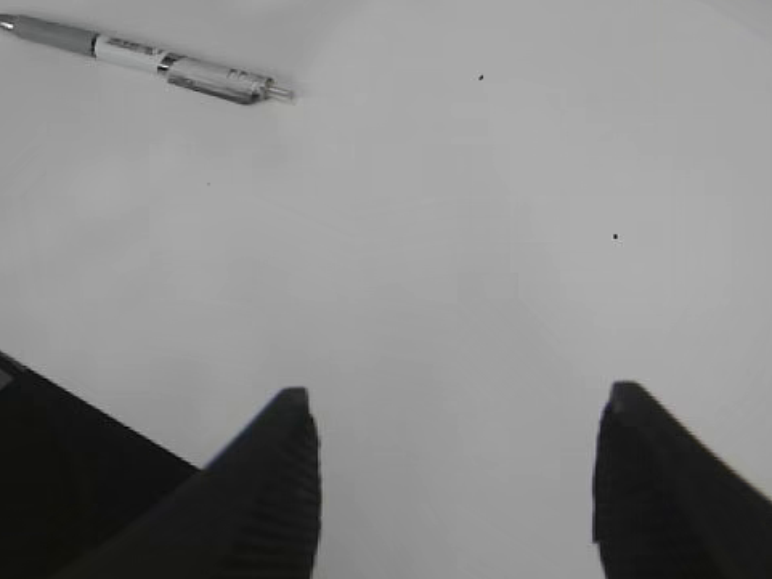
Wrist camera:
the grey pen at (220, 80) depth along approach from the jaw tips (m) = 0.287
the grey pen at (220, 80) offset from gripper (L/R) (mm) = 108 to the left
